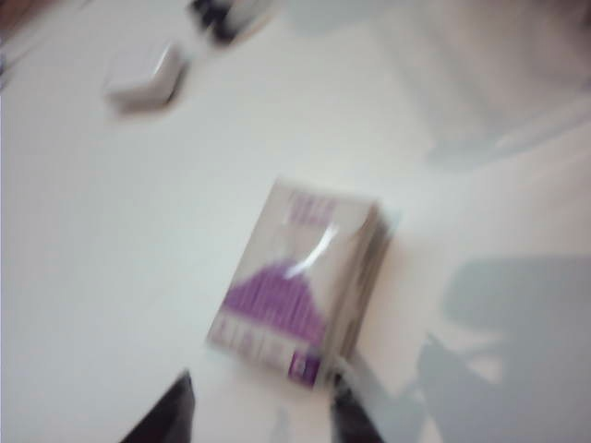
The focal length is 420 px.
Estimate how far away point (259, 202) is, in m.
0.23
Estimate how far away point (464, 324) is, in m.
0.17
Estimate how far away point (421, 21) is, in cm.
23.2
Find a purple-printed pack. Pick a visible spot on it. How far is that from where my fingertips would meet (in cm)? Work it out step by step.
Where the fingertips would meet: pixel (262, 390), depth ~ 9.5 cm
Purple-printed pack: pixel (290, 314), depth ~ 15.9 cm
Forward = object depth - fingertip depth = 15.9 - 9.5 = 6.4 cm
Right of the fingertips ~ 0.4 cm
Down from the fingertips ~ -0.3 cm
Distance = sqrt(forward**2 + right**2 + down**2) = sqrt(6.4**2 + 0.4**2 + (-0.3)**2) = 6.4 cm
